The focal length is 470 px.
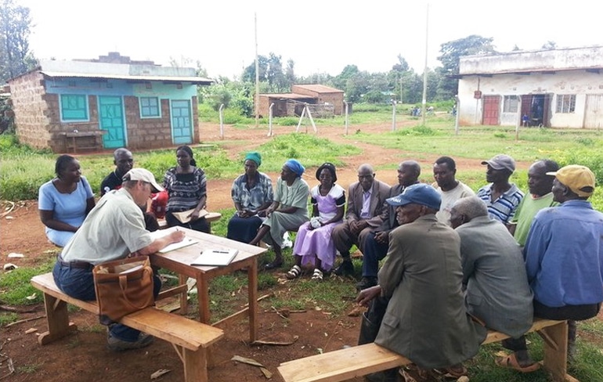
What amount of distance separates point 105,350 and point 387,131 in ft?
76.1

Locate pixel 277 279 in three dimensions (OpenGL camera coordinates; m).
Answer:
(-0.28, -1.03, -5.53)

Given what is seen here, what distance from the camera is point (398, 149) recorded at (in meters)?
17.2

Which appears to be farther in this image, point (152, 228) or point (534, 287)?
point (152, 228)

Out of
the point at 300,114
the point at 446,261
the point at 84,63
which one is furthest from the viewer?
the point at 300,114

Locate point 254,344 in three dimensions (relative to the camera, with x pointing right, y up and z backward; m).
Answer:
(-0.40, -1.34, -4.10)

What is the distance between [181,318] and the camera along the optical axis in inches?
134

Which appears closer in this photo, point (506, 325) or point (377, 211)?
point (506, 325)

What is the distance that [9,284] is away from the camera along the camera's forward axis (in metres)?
5.31

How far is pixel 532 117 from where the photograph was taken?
89.2 ft

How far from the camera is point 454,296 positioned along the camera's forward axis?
2.93 metres

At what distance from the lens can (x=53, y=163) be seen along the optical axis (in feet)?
37.4

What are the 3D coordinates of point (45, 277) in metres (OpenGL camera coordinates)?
(-2.25, -0.76, -4.14)

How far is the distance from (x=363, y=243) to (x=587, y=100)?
2478 centimetres

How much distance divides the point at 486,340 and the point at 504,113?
1083 inches

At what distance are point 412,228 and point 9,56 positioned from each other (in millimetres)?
37124

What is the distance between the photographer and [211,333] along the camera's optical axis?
314cm

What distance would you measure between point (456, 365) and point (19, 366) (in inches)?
132

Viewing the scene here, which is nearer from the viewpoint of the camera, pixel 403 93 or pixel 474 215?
pixel 474 215

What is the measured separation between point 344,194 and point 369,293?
2.48m

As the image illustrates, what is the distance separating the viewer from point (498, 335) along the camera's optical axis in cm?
321

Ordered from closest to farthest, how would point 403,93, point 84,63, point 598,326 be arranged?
point 598,326
point 84,63
point 403,93

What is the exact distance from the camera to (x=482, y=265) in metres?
3.15
